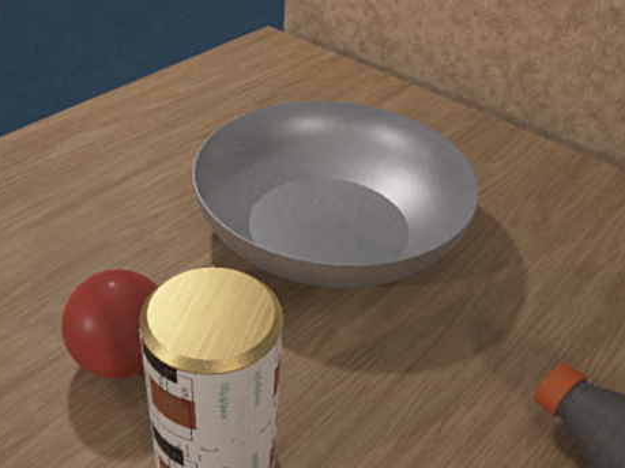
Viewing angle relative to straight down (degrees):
50
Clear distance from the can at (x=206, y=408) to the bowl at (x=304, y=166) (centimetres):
9
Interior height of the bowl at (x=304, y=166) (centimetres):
5
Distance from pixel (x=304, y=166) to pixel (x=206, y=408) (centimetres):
33
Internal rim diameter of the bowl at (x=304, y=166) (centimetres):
21
